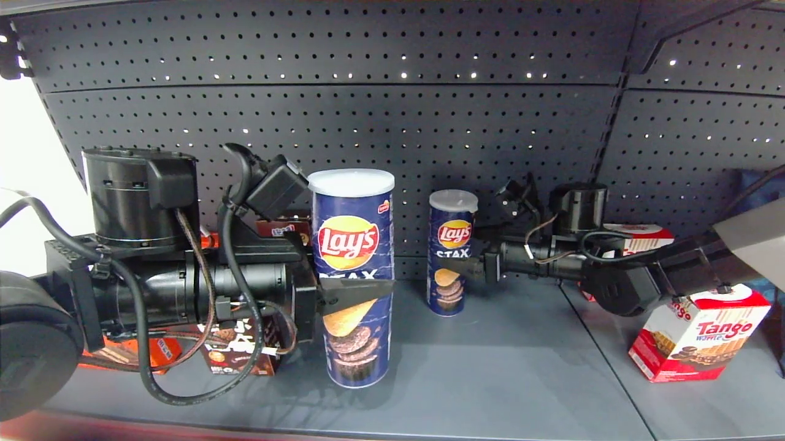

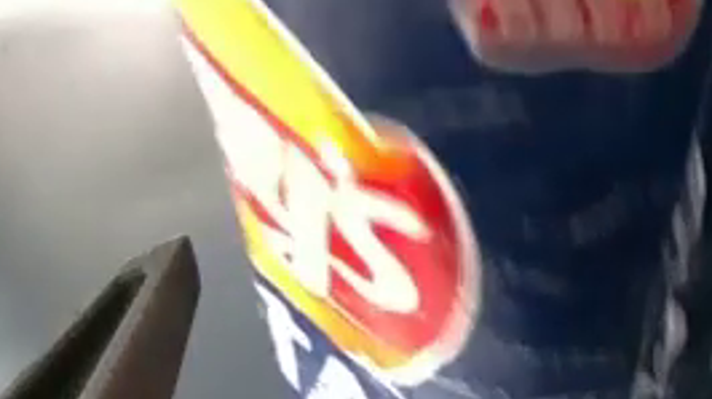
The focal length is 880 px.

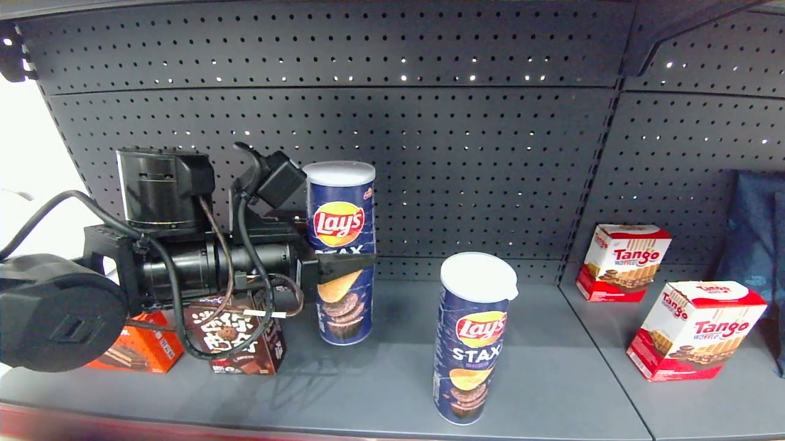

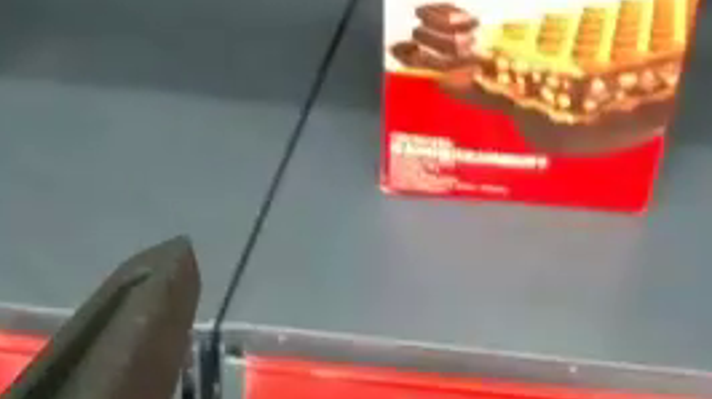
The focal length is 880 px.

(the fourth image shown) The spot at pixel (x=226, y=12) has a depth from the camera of 45.6 cm.
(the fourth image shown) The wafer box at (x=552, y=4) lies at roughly 28.9 cm from the camera.
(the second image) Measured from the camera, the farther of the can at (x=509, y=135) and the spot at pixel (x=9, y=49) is the spot at pixel (x=9, y=49).
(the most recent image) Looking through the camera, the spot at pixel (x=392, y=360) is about 26.4 cm away.
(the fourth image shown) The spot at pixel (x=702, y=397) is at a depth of 24.6 cm.
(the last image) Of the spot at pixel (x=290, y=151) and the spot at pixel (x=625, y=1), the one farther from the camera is the spot at pixel (x=290, y=151).
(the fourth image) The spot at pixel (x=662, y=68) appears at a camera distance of 29.3 cm.
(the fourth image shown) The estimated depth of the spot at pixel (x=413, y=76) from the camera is 30.6 cm.
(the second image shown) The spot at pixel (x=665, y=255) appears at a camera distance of 7.5 cm.
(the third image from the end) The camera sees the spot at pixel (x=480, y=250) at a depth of 7.7 cm.
